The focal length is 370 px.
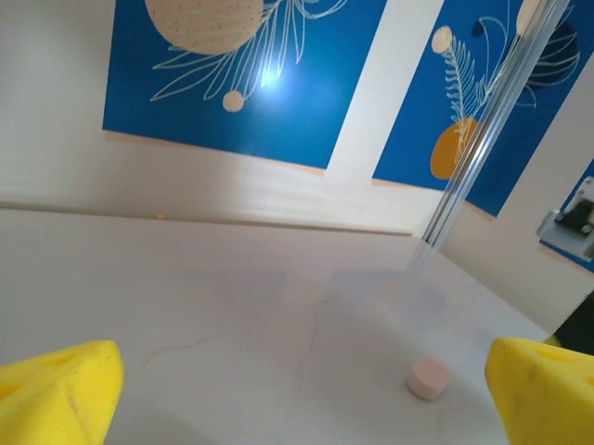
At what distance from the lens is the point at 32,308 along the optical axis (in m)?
0.372

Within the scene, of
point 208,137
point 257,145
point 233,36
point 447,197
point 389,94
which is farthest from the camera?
point 447,197

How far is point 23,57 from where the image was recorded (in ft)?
1.519

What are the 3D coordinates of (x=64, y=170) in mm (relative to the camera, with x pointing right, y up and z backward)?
(-351, 78, -544)

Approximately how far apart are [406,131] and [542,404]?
0.787 metres

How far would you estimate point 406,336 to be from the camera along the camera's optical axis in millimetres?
537

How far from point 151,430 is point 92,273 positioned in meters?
0.227

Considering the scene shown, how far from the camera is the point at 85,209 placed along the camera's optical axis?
58.3cm

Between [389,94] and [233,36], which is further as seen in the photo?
[389,94]

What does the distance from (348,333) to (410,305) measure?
0.566 feet

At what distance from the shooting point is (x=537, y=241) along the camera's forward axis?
77.9 cm

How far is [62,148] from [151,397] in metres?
0.397

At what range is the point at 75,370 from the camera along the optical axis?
0.077 m

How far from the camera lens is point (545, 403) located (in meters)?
0.073

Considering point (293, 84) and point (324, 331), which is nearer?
point (324, 331)

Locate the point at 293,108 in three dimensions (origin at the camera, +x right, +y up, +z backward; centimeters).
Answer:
(-0.7, 20.7, -66.1)

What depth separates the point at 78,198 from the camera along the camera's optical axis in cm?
57.1

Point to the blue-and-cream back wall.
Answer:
[232,56]
